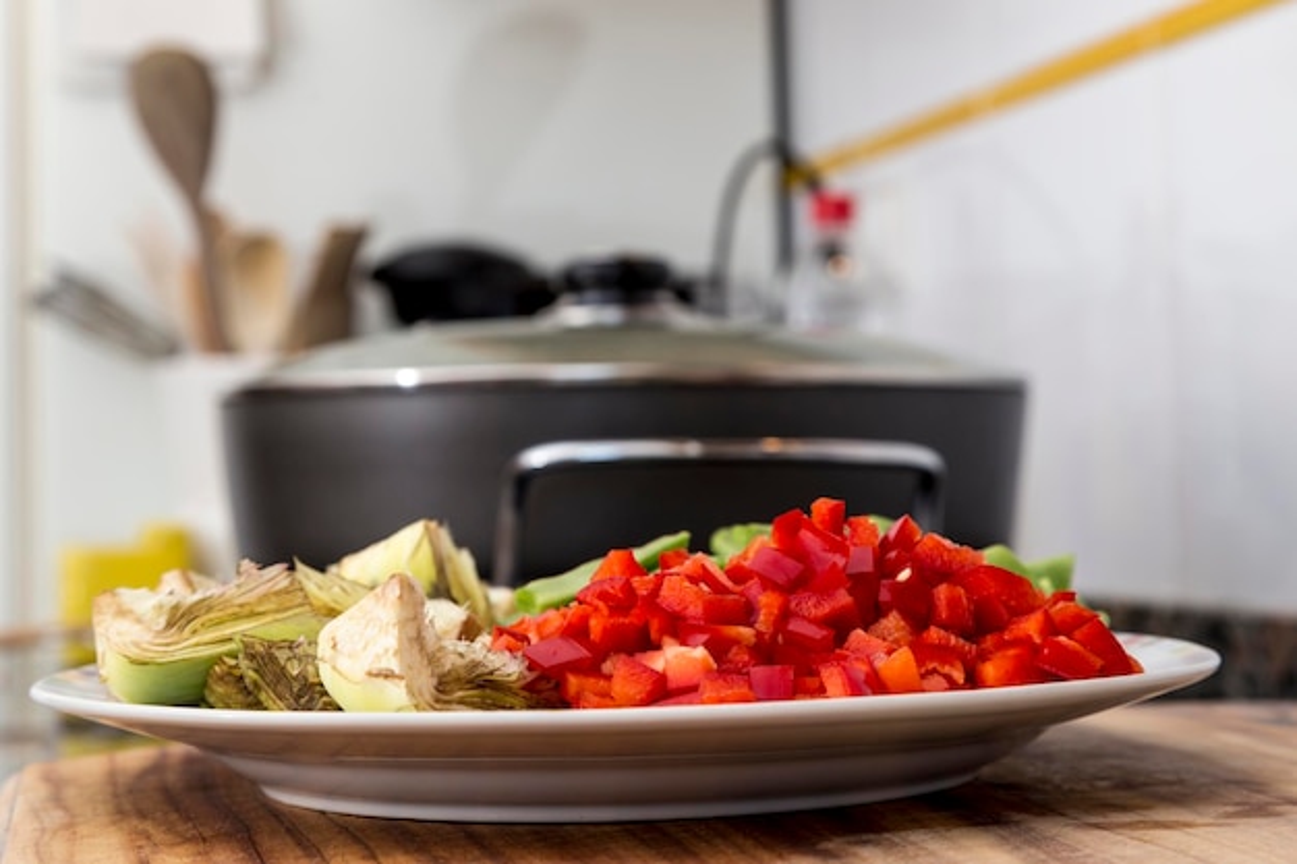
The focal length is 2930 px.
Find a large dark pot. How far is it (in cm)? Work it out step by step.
Position in the image: (608, 434)
Edges: (228, 446), (1018, 415)
Apparent size = sqrt((1018 - 228)^2 + (446 - 415)^2) = 791 px
Real size ≈ 27.6 cm
Distance from the camera = focal length * real size / apparent size = 2930 * 27.6 / 791 = 102.2 cm
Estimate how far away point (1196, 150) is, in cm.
117.7
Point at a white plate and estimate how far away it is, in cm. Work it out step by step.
Position in the image: (637, 751)
Edges: (40, 701), (1217, 659)
Apparent size = sqrt((1217 - 40)^2 + (701 - 659)^2) = 1178 px
Real size ≈ 26.0 cm
Distance from the camera = focal length * real size / apparent size = 2930 * 26.0 / 1178 = 64.7 cm
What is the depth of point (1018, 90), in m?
1.340
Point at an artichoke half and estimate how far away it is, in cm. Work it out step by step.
Position in the image: (197, 628)
Edges: (96, 659), (359, 595)
Apparent size = sqrt((359 - 96)^2 + (659 - 595)^2) = 271 px
Real size ≈ 6.2 cm
Distance from the camera = focal length * real size / apparent size = 2930 * 6.2 / 271 = 67.0 cm
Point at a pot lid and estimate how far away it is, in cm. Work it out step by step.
Position in the image: (616, 344)
Edges: (249, 388), (1007, 376)
Apparent size = sqrt((1007 - 249)^2 + (388 - 376)^2) = 758 px
Real size ≈ 27.1 cm
Distance from the camera = focal length * real size / apparent size = 2930 * 27.1 / 758 = 104.8 cm
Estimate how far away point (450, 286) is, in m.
1.551
